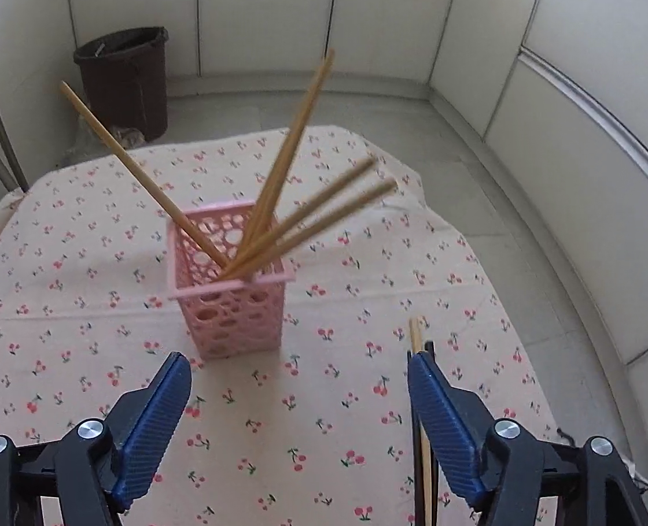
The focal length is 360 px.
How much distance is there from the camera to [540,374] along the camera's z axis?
23.34 inches

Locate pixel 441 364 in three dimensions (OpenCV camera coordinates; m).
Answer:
(0.106, 0.090, 0.299)

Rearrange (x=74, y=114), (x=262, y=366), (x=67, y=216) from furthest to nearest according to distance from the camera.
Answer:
1. (x=74, y=114)
2. (x=67, y=216)
3. (x=262, y=366)

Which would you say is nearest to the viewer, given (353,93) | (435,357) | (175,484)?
(175,484)

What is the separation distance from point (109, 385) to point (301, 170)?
1.051 feet

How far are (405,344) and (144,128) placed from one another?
2.807 feet

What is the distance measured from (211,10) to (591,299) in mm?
1233

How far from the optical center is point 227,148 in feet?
1.428

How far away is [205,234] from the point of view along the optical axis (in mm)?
256

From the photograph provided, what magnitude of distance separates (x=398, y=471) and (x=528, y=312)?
59.6cm

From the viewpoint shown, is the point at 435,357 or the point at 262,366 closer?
the point at 262,366

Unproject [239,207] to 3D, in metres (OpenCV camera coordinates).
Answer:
(-0.060, -0.040, 0.248)

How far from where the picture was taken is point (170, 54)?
2.909 feet

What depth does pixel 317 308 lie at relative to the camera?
0.318m

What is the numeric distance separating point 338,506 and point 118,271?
283mm

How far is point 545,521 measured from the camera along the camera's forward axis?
207 millimetres

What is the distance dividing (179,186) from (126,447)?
1.196 feet

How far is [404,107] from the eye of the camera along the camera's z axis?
3.864ft

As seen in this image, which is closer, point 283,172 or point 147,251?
point 283,172

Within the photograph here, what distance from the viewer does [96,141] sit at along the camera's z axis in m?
0.739

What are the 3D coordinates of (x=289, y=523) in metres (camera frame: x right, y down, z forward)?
(-0.021, 0.184, 0.202)

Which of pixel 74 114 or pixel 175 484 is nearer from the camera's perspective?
pixel 175 484

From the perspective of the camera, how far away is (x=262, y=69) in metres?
1.021
